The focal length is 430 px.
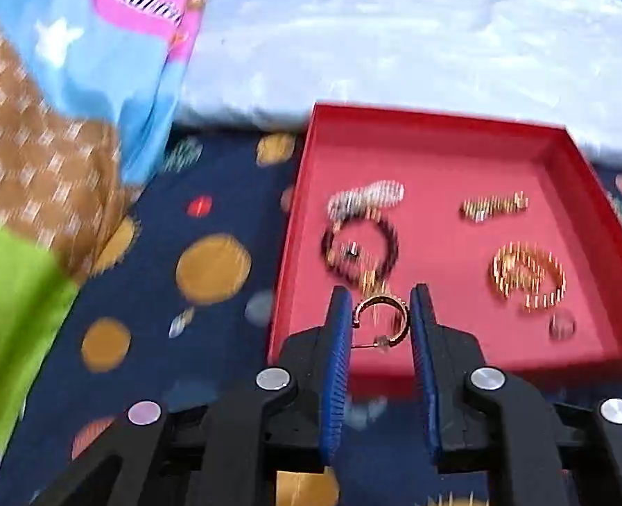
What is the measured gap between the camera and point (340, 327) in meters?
0.099

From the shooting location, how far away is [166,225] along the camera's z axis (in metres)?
0.327

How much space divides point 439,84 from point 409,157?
0.341ft

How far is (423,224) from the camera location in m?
0.325

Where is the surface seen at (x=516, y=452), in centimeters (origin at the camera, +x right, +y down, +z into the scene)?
(3.0, 3.2, 5.5)

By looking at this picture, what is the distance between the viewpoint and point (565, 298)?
0.273 metres

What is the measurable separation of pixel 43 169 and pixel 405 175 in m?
0.307

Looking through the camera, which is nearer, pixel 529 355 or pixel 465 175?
pixel 529 355

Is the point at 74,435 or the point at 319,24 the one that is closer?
the point at 74,435

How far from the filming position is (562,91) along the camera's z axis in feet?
1.349

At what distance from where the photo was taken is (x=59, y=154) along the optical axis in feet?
1.001

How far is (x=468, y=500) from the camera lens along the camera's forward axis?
0.193m

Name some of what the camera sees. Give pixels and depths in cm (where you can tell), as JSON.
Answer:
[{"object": "gold bracelet", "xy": [527, 277]}, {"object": "red tray", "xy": [591, 212], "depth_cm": 29.2}, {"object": "small gold chain", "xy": [492, 205]}, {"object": "dark bead bracelet", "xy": [360, 249]}, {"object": "pearl bracelet", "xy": [367, 196]}, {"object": "gold hoop earring", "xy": [382, 316]}]

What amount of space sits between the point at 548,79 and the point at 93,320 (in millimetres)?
533

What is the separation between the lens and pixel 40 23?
315 mm

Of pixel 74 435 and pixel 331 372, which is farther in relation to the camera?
pixel 74 435

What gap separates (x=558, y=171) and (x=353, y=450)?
30.5 cm

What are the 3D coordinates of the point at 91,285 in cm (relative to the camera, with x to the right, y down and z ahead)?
(-16.5, 2.9, 28.9)
